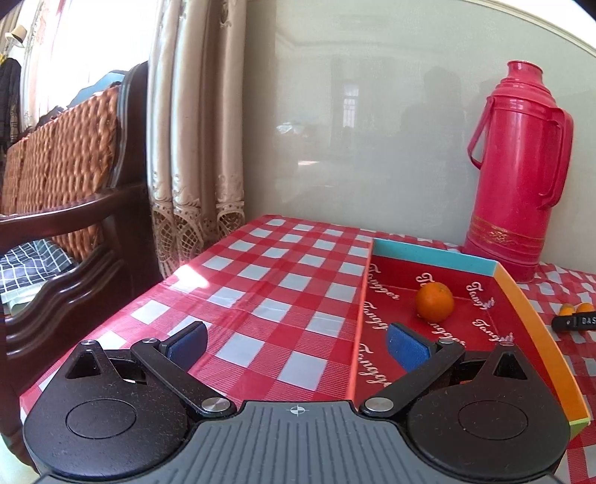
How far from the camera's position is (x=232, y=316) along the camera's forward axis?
0.27 m

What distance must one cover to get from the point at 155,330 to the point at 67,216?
1.211 ft

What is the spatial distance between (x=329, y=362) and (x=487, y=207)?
0.36 meters

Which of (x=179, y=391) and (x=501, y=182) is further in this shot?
(x=501, y=182)

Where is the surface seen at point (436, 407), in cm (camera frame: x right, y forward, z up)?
(3.4, 5.5, -3.7)

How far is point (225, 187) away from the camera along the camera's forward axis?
0.56m

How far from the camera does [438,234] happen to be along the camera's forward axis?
520mm

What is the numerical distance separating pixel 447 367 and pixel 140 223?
26.63 inches

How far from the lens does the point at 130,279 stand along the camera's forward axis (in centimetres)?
59.4

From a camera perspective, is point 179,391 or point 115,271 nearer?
point 179,391

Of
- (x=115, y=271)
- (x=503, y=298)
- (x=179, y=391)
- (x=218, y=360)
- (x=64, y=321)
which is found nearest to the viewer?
(x=179, y=391)

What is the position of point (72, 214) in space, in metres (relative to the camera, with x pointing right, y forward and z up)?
(-0.432, 0.400, 0.081)

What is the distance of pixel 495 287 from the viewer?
27.1 centimetres

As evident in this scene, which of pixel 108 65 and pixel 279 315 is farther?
pixel 108 65

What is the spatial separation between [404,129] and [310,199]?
247mm

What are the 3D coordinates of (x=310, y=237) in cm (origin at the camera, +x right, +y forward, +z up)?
(2.1, 47.1, 3.3)

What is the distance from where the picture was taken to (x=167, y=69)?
1.349 feet

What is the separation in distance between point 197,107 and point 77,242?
488mm

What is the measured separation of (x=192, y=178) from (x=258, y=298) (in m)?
0.33

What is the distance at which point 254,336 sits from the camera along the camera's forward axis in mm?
242

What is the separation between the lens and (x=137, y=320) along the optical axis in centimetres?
24.3

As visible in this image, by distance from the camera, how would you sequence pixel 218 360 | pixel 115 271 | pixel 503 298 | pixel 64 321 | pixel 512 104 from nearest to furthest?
pixel 218 360 → pixel 503 298 → pixel 512 104 → pixel 64 321 → pixel 115 271

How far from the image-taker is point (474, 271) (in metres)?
0.29
